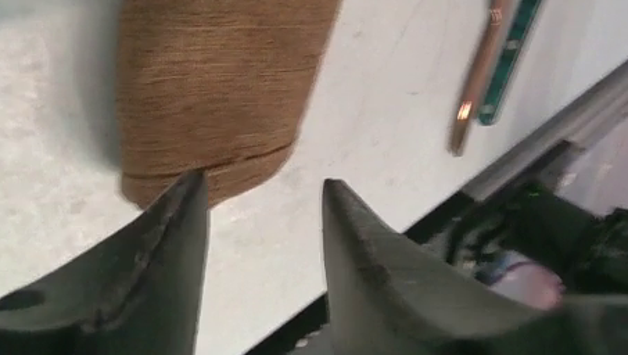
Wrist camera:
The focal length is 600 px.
Determine the distance from the point at (309,3) to the point at (221,260).
[A] 12.3 inches
[B] 8.1 inches
[C] 3.5 inches
[D] 5.3 inches

D

Which is the more distant of the point at (112,169) and the point at (598,210)?
[A] the point at (598,210)
[B] the point at (112,169)

A

Compare the depth of the point at (221,260) and the point at (155,17); which is closer to the camera?
[A] the point at (155,17)
[B] the point at (221,260)

A

Of the point at (157,81) and the point at (481,185), which sits deeper in the scene?
[A] the point at (481,185)
[B] the point at (157,81)

A

What's the depth of the point at (309,3) in this frame?
[A] 7.4 inches
[B] 12.9 inches

A

Give me the direct distance from the point at (481,185) to the point at (157,81).
[A] 27.4 inches
[B] 3.9 inches
[C] 14.3 inches
[D] 7.5 inches

C

Distance, the point at (598,210) to the point at (112,169)?
[A] 16.6 inches
[B] 56.3 inches
[C] 30.5 inches

C

